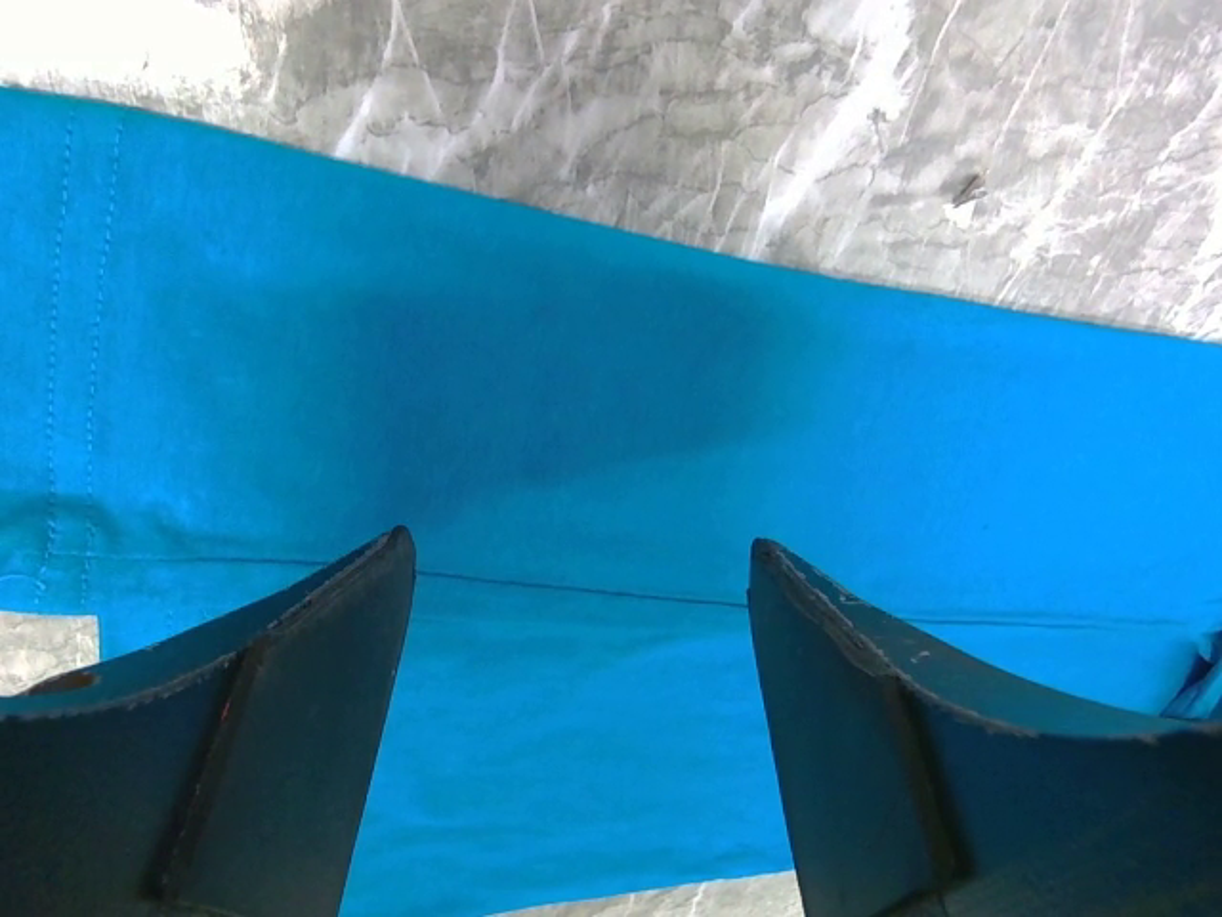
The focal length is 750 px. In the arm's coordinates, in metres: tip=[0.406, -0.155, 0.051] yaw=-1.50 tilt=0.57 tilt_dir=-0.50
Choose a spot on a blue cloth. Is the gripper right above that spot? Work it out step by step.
Blue cloth: pixel (277, 354)
Going straight down, the gripper lands at: (535, 479)
Gap right in the picture ≈ -0.053 m
Gap up in the picture ≈ 0.036 m
Picture right, in the arm's axes = (cos(yaw), sin(yaw)) = (cos(-1.50), sin(-1.50)) = (0.071, -0.997)
Picture up, in the arm's axes = (-sin(yaw), cos(yaw)) = (0.997, 0.071)
Move = gap right · picture right + gap up · picture up = -0.053 · (0.071, -0.997) + 0.036 · (0.997, 0.071) = (0.032, 0.055) m
Goal = tip + move = (0.406, -0.155) + (0.032, 0.055) = (0.438, -0.100) m
Distance to move = √(0.032² + 0.055²) = 0.064 m
Lined up (within 0.02 m)? 0.064 ≥ 0.02, so no
